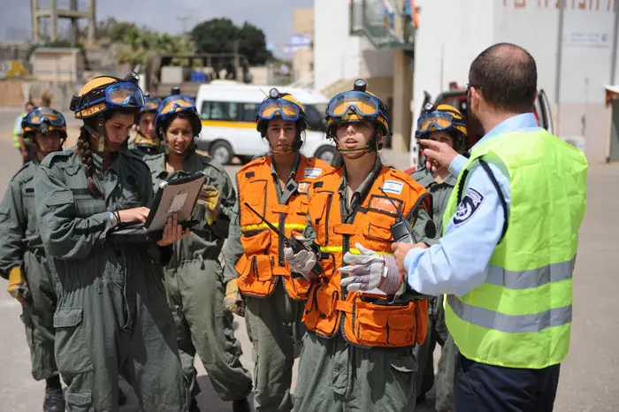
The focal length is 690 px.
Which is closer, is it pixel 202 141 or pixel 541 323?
pixel 541 323

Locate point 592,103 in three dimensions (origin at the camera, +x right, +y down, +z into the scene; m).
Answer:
(8.69, -3.17, 21.11)

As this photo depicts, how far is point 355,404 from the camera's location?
340 centimetres

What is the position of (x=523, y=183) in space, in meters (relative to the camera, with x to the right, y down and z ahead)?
(0.76, -0.08, 2.44)

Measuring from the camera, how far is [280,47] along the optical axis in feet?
257

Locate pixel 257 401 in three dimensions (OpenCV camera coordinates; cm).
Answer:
(-34, 127, 446)

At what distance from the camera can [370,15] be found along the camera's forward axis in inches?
1038

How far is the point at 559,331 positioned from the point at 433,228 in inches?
38.7

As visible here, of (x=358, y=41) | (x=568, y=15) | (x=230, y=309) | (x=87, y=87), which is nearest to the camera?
(x=87, y=87)

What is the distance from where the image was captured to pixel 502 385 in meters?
2.56

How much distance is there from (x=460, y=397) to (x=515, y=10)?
62.8ft

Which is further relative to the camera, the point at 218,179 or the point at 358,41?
the point at 358,41

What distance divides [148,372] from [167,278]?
4.28 feet

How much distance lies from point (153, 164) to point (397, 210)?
2.53 metres

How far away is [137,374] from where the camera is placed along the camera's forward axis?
12.2 ft

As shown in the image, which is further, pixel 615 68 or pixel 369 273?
pixel 615 68

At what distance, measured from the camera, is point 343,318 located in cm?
344

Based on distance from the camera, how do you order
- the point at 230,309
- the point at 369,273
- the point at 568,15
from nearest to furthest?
1. the point at 369,273
2. the point at 230,309
3. the point at 568,15

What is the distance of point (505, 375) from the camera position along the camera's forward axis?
8.40 feet

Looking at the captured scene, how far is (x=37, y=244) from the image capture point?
5.02 m

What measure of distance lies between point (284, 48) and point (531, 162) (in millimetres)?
75565

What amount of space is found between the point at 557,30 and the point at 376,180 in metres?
18.8

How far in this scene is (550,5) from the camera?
20172 millimetres
